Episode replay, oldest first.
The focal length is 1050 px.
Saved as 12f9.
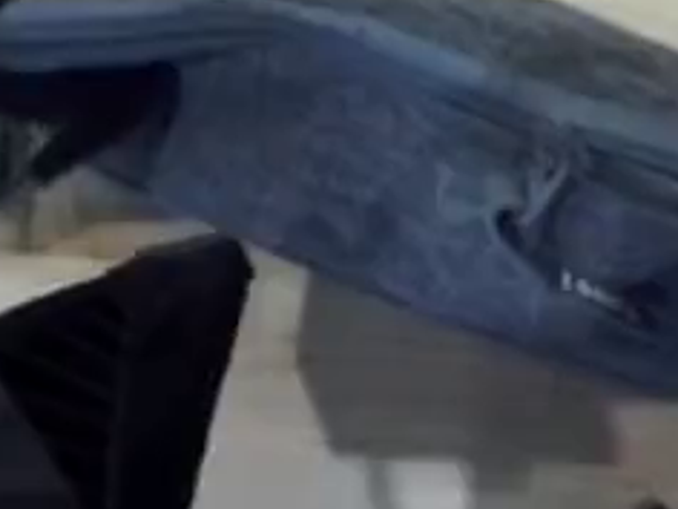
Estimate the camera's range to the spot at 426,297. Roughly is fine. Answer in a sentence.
The spot at 426,297 lies at roughly 9 in from the camera.
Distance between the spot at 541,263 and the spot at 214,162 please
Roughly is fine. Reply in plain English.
Straight-line distance, the spot at 541,263 to the spot at 214,162: 3 in.
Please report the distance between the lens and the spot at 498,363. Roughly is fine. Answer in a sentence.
The estimated depth of the spot at 498,363 from the camera is 11 in.
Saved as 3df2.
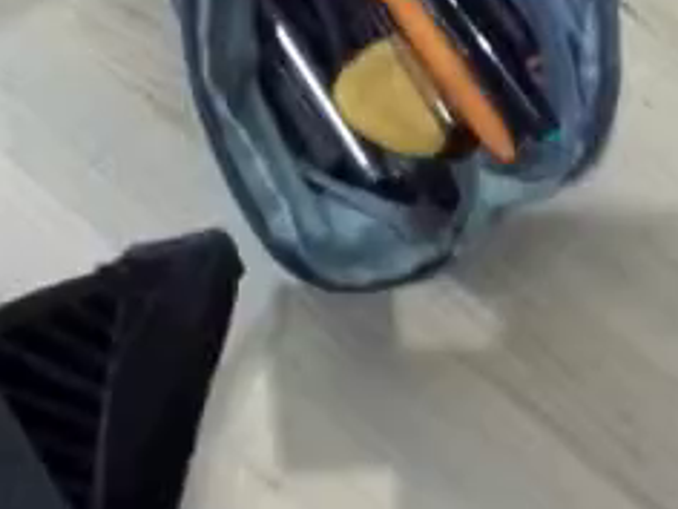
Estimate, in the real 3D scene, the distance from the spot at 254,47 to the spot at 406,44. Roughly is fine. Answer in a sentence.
As the crow flies, the spot at 254,47 to the spot at 406,44 is 2 in.
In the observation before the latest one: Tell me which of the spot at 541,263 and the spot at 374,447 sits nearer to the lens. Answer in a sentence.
Looking at the spot at 541,263 and the spot at 374,447, what sits nearer the lens is the spot at 541,263.
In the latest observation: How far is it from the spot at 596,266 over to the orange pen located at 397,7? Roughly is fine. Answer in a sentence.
As the crow flies, the spot at 596,266 to the orange pen located at 397,7 is 5 in.
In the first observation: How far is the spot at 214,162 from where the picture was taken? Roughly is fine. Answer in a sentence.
Along the camera's viewing axis, the spot at 214,162 is 10 in out.
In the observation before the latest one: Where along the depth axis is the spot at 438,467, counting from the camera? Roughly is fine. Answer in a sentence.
The distance between the lens and the spot at 438,467 is 12 in.
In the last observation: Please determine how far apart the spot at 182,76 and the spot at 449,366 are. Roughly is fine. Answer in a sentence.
The Euclidean distance from the spot at 182,76 to the spot at 449,366 measures 6 in.
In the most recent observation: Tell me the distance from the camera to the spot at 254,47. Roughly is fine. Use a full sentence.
The distance from the camera to the spot at 254,47 comes out to 12 in.
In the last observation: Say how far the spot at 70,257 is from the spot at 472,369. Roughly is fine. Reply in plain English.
Straight-line distance, the spot at 70,257 to the spot at 472,369: 6 in.
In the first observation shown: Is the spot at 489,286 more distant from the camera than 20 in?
No.
